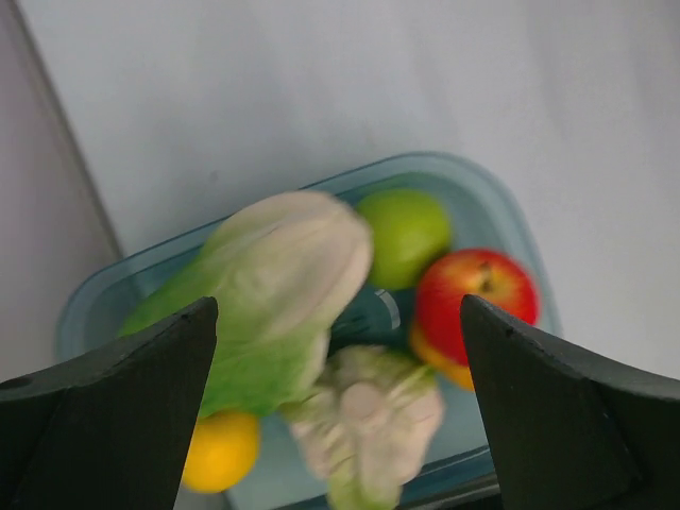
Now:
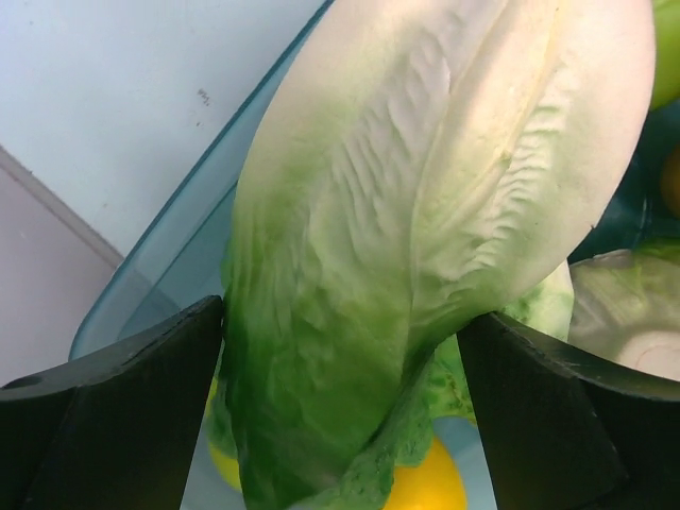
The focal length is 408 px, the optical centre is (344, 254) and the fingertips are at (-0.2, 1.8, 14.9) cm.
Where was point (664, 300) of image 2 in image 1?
[382, 373]
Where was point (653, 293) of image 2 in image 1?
[381, 369]
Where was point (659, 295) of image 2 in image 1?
[382, 371]
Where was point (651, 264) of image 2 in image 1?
[389, 357]
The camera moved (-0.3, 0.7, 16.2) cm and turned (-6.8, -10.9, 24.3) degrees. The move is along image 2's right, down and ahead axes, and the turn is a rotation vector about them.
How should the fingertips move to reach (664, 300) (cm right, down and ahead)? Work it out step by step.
Match in image 1: (382, 373)
Lens distortion: small
Corrected for the turn = (382, 373) rotated by (6.8, 10.9, -24.3) degrees = (496, 285)
Shift in x = 496 - 664 = -168 px
Pixels from centre = 496 - 344 = 152 px
Depth = (focal length * move right - pixels from centre * move ahead) / shift = (408 * (-0.3) - 152 * 16.2) / (-168) = (-122.4 - 2462.4) / (-168) = -2584.8 / (-168) = 15.4 cm
Right of the camera ~ 12.4 cm
Down from the camera ~ 1.8 cm
From the fingertips = (right, down, depth) - fingertips = (12.4, 1.8, 15.4) - (-0.2, 1.8, 14.9) = (12.6, 0.0, 0.5) cm
Between the fingers? no
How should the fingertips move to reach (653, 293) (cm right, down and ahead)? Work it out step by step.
Match in image 1: (381, 369)
Lens distortion: small
Corrected for the turn = (381, 369) rotated by (6.8, 10.9, -24.3) degrees = (493, 281)
Shift in x = 493 - 653 = -160 px
Pixels from centre = 493 - 344 = 149 px
Depth = (focal length * move right - pixels from centre * move ahead) / shift = (408 * (-0.3) - 149 * 16.2) / (-160) = (-122.4 - 2413.8) / (-160) = -2536.2 / (-160) = 15.9 cm
Right of the camera ~ 12.4 cm
Down from the camera ~ 1.6 cm
From the fingertips = (right, down, depth) - fingertips = (12.4, 1.6, 15.9) - (-0.2, 1.8, 14.9) = (12.6, -0.2, 1.0) cm
Between the fingers? no
